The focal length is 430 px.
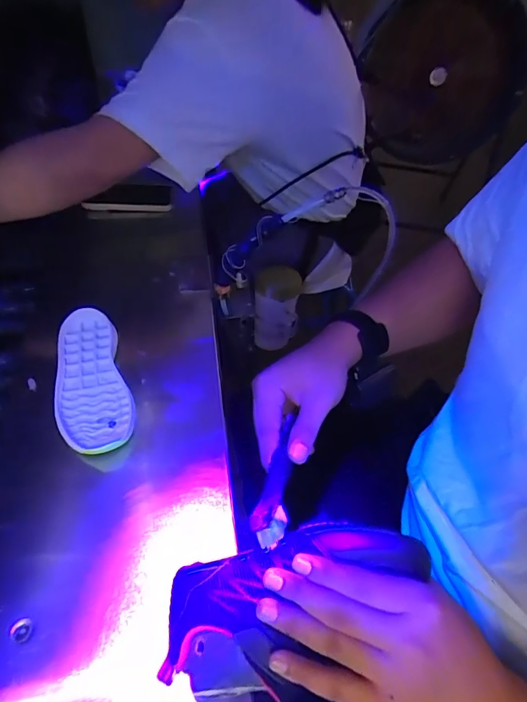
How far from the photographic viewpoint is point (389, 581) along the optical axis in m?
0.278

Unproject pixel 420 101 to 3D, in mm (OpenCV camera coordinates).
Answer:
(551, -879, 1508)

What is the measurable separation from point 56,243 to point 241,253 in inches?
16.13

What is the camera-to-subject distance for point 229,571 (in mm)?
311

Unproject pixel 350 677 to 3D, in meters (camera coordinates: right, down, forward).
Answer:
(0.053, 0.200, 0.263)

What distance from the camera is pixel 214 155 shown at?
59.7 centimetres

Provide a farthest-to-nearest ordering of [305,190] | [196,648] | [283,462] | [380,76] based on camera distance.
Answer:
1. [380,76]
2. [305,190]
3. [283,462]
4. [196,648]

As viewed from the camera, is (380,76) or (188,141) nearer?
(188,141)

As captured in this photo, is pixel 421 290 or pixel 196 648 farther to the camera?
pixel 421 290

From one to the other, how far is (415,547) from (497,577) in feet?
0.242

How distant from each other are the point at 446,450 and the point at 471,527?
3.07 inches

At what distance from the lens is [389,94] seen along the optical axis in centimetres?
141.8

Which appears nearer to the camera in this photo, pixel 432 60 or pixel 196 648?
pixel 196 648

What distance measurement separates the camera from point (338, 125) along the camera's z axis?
2.572 ft

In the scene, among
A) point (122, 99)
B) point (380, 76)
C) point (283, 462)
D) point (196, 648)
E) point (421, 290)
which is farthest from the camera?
point (380, 76)

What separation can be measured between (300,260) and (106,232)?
365 mm

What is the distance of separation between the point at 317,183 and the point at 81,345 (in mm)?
464

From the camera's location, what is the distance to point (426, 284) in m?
0.459

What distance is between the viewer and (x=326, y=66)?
27.81 inches

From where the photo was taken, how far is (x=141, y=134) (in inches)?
21.09

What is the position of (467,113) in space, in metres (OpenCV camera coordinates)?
(0.766, -0.889, 1.608)

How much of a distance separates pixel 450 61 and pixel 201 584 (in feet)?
5.967

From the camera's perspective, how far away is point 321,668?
10.46 inches
